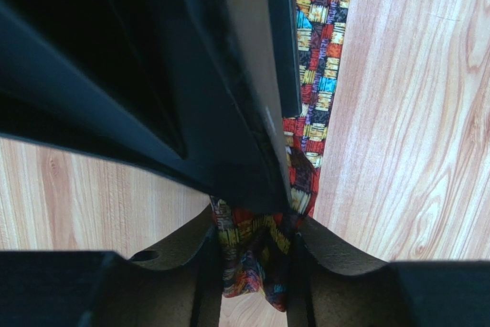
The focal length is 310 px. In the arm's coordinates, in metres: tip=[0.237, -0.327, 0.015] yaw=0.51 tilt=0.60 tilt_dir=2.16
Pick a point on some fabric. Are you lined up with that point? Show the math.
Fabric: at (255, 236)
Where the gripper would land if it went straight down: (254, 197)
Gap right in the image ≈ 0.002 m
Gap up in the image ≈ 0.002 m
Image right, in the arm's axes = (cos(yaw), sin(yaw)) = (cos(0.51), sin(0.51)) = (0.873, 0.488)
Image up, in the arm's axes = (-sin(yaw), cos(yaw)) = (-0.488, 0.873)
Move = gap right × image right + gap up × image up = 0.002 × (0.873, 0.488) + 0.002 × (-0.488, 0.873) = (0.001, 0.003) m
Goal = tip + move = (0.237, -0.327) + (0.001, 0.003) = (0.238, -0.324) m
Length of the move = √(0.001² + 0.003²) = 0.003 m
Lined up (within 0.02 m)? 0.003 < 0.02, so yes
